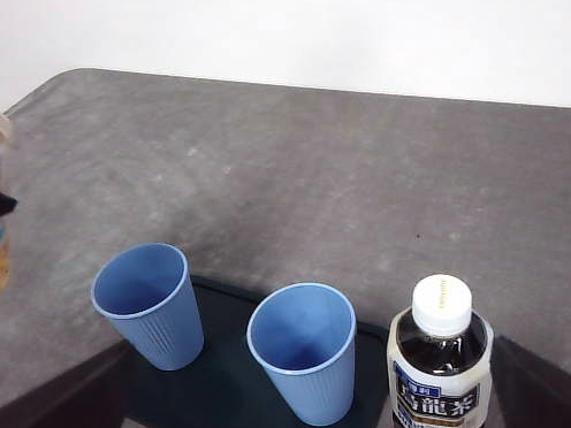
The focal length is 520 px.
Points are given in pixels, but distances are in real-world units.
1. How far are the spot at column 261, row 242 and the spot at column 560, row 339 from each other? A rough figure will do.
Roughly 33 cm
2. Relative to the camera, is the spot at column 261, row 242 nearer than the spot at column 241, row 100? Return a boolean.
True
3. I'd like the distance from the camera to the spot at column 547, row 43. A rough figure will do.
Roughly 66 cm
